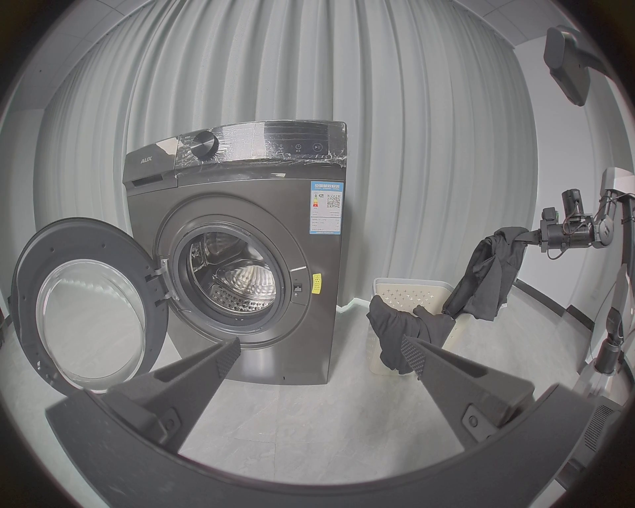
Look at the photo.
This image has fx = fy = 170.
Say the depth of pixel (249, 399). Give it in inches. I'd say 19.6 in.
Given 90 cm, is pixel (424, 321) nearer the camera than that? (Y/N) Y
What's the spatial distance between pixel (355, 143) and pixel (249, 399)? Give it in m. Best guess: 1.212 m.
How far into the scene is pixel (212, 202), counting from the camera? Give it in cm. Looks like 34.2 cm.
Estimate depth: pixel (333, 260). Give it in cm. 39.2 cm or so.
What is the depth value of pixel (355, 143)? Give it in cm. The camera is 75.2 cm from pixel (355, 143).
